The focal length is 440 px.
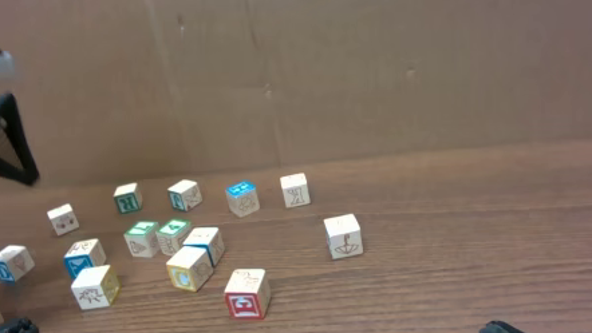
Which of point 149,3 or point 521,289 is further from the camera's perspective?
point 149,3

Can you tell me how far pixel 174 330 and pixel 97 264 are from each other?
0.152m

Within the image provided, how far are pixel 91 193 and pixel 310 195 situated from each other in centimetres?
39.2

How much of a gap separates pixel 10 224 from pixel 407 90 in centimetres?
62.2

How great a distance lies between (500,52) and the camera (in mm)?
550

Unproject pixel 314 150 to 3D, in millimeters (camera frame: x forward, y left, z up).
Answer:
(643, -26, 23)

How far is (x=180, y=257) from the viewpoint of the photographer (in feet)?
1.363

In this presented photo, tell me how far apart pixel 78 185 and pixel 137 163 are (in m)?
0.130

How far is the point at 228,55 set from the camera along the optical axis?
60.5 cm

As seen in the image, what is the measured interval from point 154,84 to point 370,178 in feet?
1.132

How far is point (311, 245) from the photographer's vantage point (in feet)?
1.478

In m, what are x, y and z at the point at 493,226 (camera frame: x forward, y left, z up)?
(0.428, -0.190, -0.058)

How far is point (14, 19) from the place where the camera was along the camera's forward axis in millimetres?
647

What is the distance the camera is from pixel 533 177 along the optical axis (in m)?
0.500

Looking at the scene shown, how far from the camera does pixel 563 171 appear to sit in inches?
19.73

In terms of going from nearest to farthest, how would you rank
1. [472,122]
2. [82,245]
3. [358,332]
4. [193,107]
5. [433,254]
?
[358,332], [433,254], [82,245], [472,122], [193,107]

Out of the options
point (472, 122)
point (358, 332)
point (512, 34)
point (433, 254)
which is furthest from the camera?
point (472, 122)

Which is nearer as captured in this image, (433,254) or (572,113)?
(433,254)

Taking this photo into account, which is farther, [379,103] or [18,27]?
[18,27]

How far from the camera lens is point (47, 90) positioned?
0.690 m

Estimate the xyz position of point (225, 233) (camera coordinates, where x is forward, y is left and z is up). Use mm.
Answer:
(503, 83, -79)

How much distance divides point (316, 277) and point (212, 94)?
0.341 meters

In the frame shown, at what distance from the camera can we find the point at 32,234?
23.26 inches
